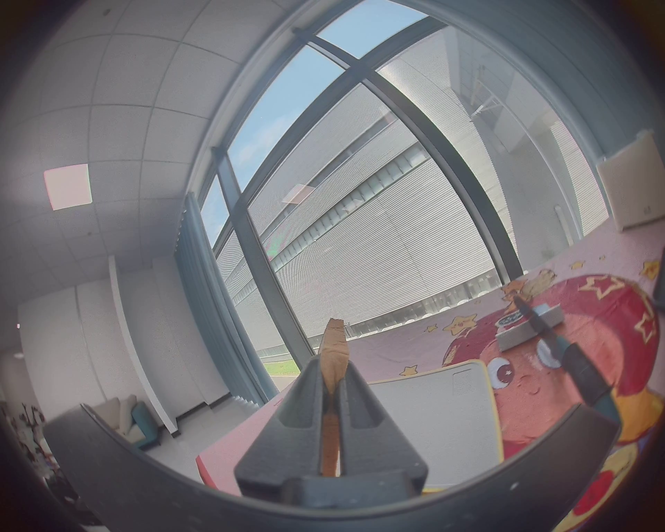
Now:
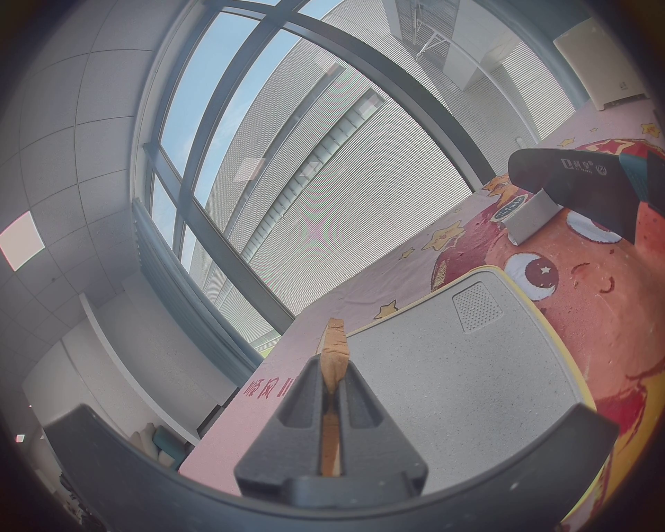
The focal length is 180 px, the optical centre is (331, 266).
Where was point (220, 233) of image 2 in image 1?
[261, 246]
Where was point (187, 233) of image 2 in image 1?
[230, 238]
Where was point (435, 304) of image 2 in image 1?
[437, 378]
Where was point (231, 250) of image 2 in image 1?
[267, 263]
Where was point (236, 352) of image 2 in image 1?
[242, 359]
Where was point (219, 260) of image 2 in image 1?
[254, 270]
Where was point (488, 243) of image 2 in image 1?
[486, 343]
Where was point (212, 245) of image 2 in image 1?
[250, 258]
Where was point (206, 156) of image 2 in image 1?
[265, 177]
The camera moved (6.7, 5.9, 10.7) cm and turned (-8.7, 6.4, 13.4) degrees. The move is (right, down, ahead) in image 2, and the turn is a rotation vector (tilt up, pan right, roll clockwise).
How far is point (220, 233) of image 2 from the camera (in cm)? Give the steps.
In image 1: (261, 246)
Lens distortion: too large to triangulate
Estimated depth ≈ 129.2 cm
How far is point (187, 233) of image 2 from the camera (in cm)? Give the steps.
In image 1: (230, 238)
Lens distortion: too large to triangulate
Estimated depth ≈ 147.2 cm
